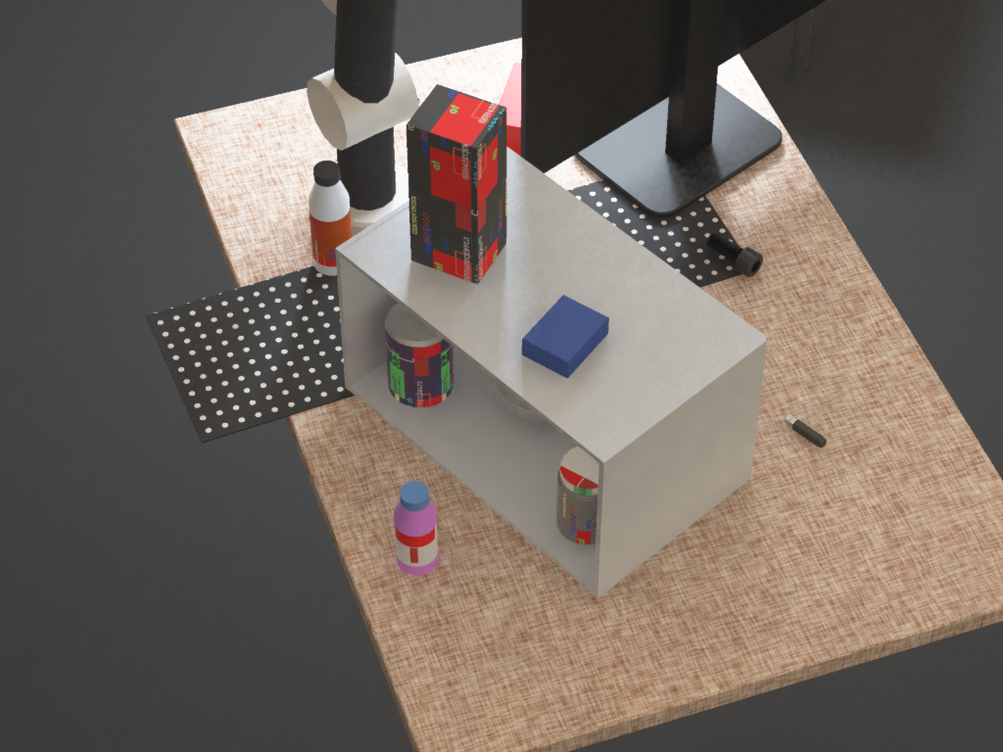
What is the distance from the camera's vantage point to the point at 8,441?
3.651 m

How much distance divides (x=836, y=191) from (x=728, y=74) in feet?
2.792

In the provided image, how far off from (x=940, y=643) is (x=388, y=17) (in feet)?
4.082

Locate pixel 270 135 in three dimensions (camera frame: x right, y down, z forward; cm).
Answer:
(-28.4, -29.6, 310.5)

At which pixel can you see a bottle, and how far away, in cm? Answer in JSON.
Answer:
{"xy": [415, 530], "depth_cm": 260.4}

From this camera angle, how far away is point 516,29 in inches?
167.02

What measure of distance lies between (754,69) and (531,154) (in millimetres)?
1384

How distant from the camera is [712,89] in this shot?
300.7cm

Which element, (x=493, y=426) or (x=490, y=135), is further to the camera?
(x=493, y=426)

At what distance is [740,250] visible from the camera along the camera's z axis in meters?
2.939

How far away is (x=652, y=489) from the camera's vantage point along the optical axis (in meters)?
2.584

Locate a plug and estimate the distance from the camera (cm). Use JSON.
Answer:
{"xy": [806, 431], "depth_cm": 277.8}

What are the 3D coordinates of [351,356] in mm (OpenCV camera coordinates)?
(-167, -21, 2792)

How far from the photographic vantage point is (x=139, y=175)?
4.012 meters

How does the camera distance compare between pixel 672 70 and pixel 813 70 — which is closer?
pixel 672 70

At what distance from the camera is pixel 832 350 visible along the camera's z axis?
287.2 centimetres

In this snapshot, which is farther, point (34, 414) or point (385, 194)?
point (34, 414)

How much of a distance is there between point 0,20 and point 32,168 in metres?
0.373

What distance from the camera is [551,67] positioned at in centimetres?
280.0
